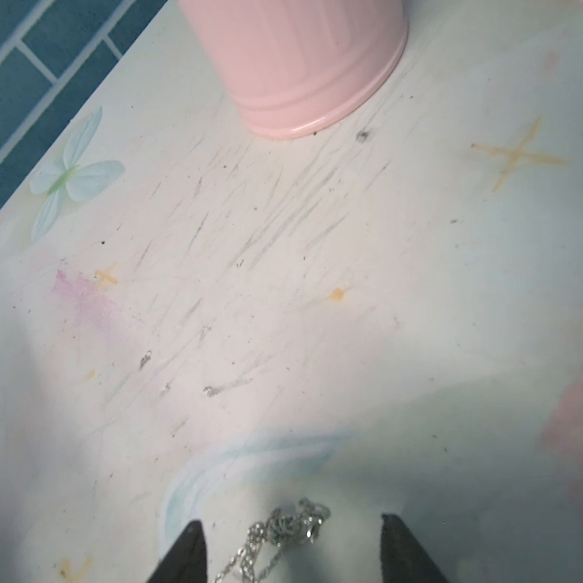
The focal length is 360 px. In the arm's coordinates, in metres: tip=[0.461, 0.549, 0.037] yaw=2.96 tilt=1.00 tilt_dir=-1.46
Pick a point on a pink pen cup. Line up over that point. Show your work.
Pink pen cup: at (302, 58)
Where the gripper would land: (306, 533)
Error right in the picture ≈ 0.017 m
Error up in the picture ≈ 0.153 m
Picture right, in the arm's axes = (cos(yaw), sin(yaw)) = (cos(2.96), sin(2.96)) = (-0.984, 0.181)
Picture up, in the arm's axes = (-sin(yaw), cos(yaw)) = (-0.181, -0.984)
Move = error right × picture right + error up × picture up = 0.017 × (-0.984, 0.181) + 0.153 × (-0.181, -0.984) = (-0.044, -0.147) m
Goal = tip + move = (0.461, 0.549) + (-0.044, -0.147) = (0.417, 0.402) m
Distance to move = √((-0.044)² + (-0.147)²) = 0.153 m
Lined up before the move (within 0.02 m)? 0.153 ≥ 0.02, so no
